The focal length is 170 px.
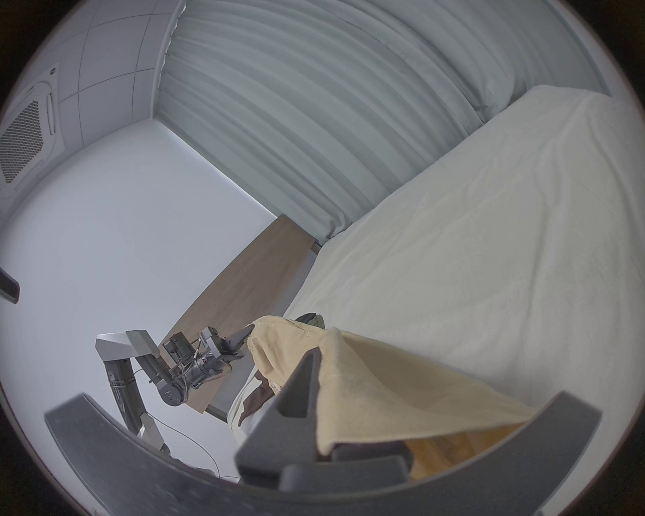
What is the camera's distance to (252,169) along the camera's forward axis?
4.244 ft

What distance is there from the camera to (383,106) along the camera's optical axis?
2.448ft

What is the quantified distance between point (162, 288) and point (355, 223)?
138.2 cm

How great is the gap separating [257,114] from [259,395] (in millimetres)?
1631

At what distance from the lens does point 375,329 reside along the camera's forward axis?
0.40m

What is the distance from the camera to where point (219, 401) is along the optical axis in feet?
2.24

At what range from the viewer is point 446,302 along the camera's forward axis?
28.9 cm

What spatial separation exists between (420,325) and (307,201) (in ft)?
4.05

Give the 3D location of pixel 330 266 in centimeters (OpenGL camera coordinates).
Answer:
(4.7, -5.0, -102.6)

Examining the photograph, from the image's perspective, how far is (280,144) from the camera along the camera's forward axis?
1.11 metres

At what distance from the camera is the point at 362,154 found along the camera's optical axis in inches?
39.20

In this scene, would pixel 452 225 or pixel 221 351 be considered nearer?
pixel 221 351

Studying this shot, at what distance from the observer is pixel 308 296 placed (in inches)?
37.47

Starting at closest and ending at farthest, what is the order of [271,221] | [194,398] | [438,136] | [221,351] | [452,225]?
1. [221,351]
2. [452,225]
3. [194,398]
4. [438,136]
5. [271,221]

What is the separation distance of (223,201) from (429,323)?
1.60 metres

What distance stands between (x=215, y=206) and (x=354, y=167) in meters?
1.12

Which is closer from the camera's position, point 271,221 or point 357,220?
point 357,220

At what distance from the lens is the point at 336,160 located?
1064mm

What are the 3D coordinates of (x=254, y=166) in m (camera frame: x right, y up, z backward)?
(-0.557, 0.753, -1.272)

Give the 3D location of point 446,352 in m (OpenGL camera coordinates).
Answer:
(0.203, -0.153, -0.223)

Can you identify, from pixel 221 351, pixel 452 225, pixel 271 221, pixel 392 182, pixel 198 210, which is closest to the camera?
pixel 221 351

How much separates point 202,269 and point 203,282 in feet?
0.30
